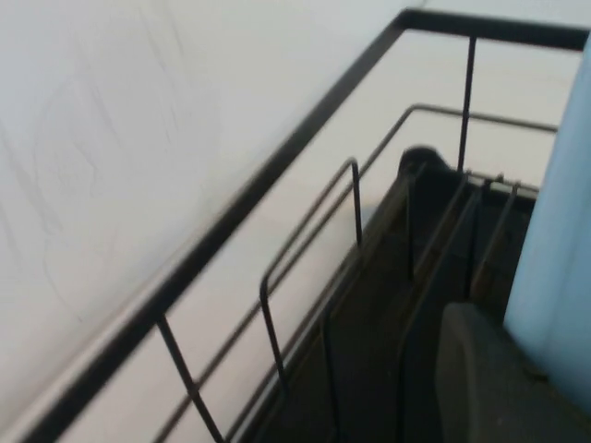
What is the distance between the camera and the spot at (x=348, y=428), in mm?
248 mm

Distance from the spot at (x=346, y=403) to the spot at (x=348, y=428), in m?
0.012 m

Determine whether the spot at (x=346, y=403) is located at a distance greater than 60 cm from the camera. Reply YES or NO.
NO

